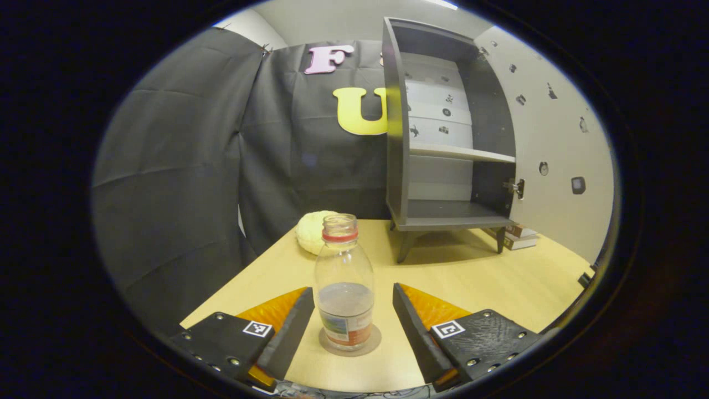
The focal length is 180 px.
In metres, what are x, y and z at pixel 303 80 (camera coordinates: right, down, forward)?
(-0.284, -0.779, 0.742)

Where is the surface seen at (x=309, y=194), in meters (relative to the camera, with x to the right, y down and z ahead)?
(-0.215, -0.043, 0.838)

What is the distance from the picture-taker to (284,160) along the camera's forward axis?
0.801 metres

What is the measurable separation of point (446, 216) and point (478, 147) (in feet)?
1.378

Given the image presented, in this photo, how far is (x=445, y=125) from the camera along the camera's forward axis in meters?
0.614

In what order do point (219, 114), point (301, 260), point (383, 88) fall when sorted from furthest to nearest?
point (383, 88), point (219, 114), point (301, 260)

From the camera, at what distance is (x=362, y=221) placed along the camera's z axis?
81.1cm

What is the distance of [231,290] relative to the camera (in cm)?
30.1

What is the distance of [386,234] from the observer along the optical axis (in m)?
0.667

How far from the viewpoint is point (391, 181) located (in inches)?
23.16

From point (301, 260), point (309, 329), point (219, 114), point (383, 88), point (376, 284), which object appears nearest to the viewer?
point (309, 329)

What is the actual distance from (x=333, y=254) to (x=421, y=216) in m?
0.388

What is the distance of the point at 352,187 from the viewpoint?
2.692 feet

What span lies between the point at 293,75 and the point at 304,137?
49.8cm

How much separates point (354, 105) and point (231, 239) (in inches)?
38.23

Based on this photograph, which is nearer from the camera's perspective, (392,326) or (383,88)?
(392,326)

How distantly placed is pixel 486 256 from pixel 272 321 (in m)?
0.608

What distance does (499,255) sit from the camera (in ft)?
1.375

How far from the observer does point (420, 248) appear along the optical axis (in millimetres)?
537

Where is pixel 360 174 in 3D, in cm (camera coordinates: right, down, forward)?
(3.1, -14.2, 80.3)

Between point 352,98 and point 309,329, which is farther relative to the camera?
point 352,98

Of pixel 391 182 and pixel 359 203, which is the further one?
pixel 359 203

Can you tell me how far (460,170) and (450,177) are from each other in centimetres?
5.7
